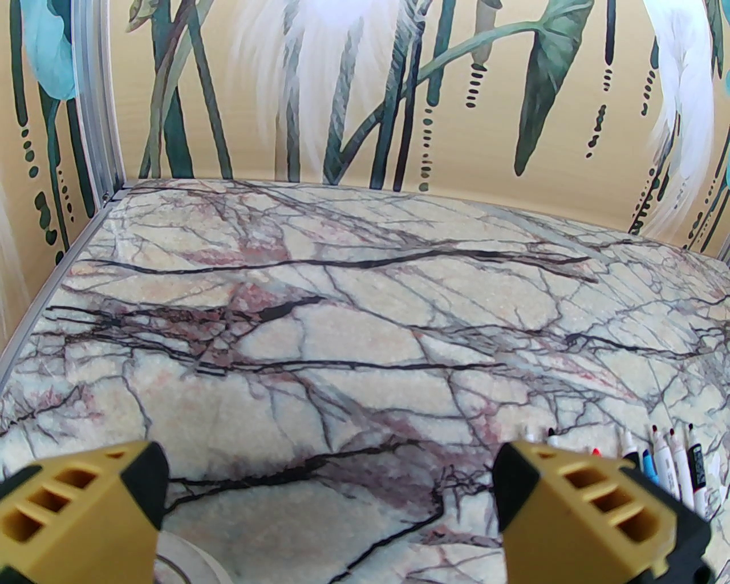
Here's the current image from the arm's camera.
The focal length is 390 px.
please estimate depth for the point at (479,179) 43.3 cm
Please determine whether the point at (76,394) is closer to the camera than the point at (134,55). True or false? true
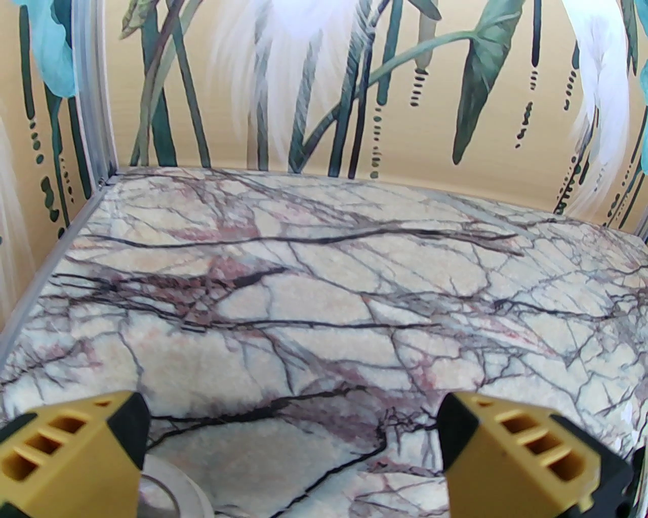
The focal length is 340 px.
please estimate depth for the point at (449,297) 28.3 cm
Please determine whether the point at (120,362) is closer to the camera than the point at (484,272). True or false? true
